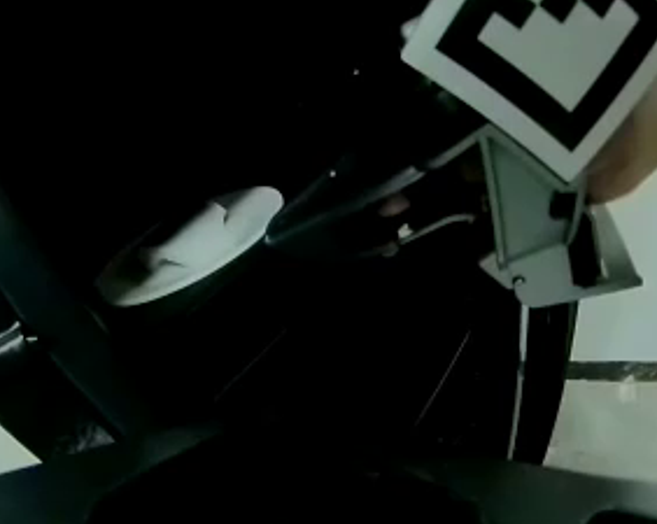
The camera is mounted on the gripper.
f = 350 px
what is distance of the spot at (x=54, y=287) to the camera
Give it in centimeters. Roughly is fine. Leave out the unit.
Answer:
6
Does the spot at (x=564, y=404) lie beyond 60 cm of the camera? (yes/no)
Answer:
Yes
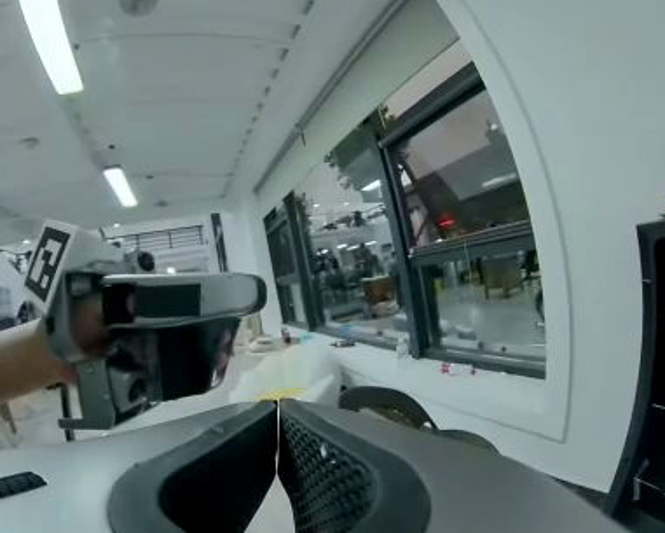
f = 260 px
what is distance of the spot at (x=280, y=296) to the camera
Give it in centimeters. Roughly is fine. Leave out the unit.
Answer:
376
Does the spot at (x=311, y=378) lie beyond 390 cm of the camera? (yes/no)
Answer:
No
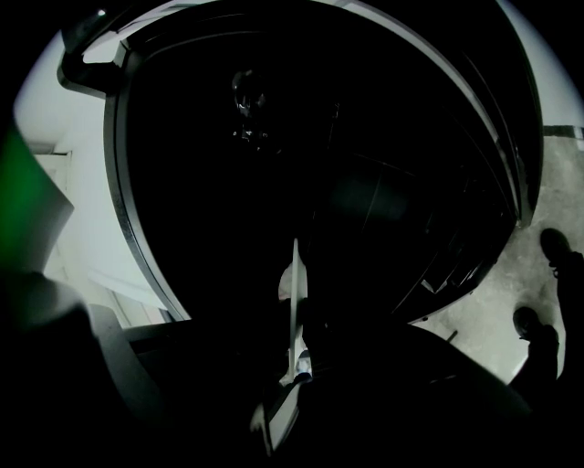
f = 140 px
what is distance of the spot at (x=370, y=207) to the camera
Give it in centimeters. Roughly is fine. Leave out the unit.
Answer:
37
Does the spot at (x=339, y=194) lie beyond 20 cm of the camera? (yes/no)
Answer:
Yes
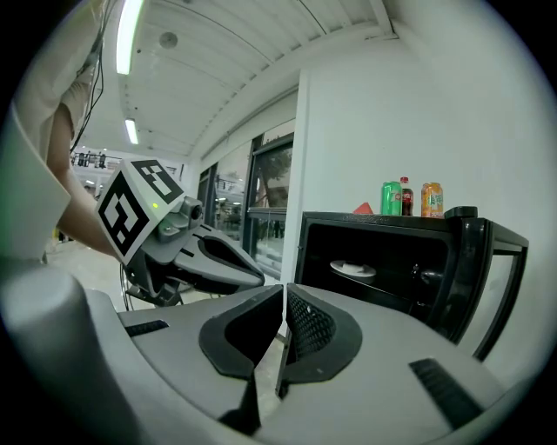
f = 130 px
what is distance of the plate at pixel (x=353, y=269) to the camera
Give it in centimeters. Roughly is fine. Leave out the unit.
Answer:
35
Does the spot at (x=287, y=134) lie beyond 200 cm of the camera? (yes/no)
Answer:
No
